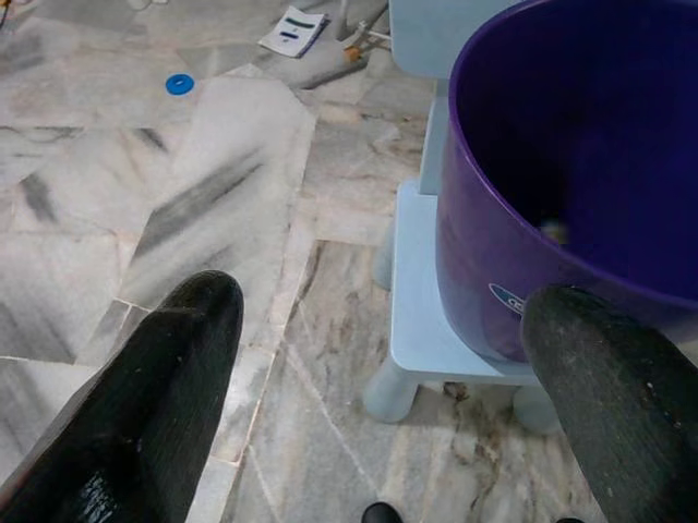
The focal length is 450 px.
**Using depth, how far is point (285,23) from point (657,413) in millimetres? No need to be exact. Answer in a sentence.**
Between point (285,23) and point (657,413), the distance is 1438 mm.

**Using depth, how far is point (200,282) from point (44,210) in millimetres? No need to be exact. Answer in a sentence.**
Between point (200,282) and point (44,210), the distance is 1130 mm.

**Using depth, how far is point (314,33) from point (616,100) in millimetres? No need to be exact. Answer in a sentence.**
Between point (314,33) and point (616,100), the distance is 1048 mm.

**Depth of point (657,413) from the viewer in millimetres? No need to be exact. Answer in a sentence.**
Relative to the camera, point (657,413) sits at a depth of 61 mm.

**In this picture, how far from the camera is point (285,23) in millimetres? No need to be exact. Answer in a sentence.**
Point (285,23) appears at a camera distance of 1287 mm.

**Compare the depth of point (44,210) and point (314,33); which is closer to the camera? Answer in a sentence.**
Of point (44,210) and point (314,33), nearest the camera position is point (44,210).

**Does the camera see point (200,282) from a shorter distance than point (329,216)?**
yes

**Give the depth of point (616,100) relative to the camera. Give it in millimetres. No need to be exact. Answer in a sentence.**
Measured from the camera, point (616,100) is 407 mm away.

